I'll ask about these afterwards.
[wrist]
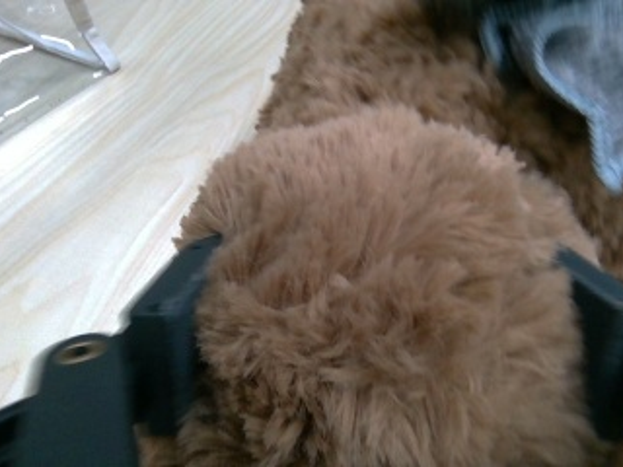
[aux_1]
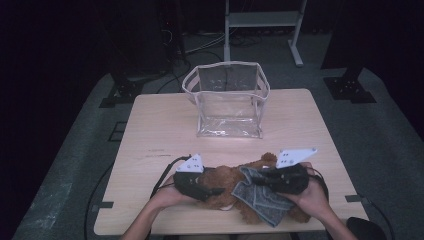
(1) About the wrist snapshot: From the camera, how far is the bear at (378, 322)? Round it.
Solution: 7 cm, roughly.
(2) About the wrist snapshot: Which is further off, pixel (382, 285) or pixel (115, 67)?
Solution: Pixel (115, 67) is deeper.
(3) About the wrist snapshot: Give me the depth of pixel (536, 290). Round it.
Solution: About 7 cm.
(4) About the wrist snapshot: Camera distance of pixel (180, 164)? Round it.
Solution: The depth is 24 cm.
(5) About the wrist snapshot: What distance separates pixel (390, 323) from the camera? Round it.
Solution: Looks like 7 cm.
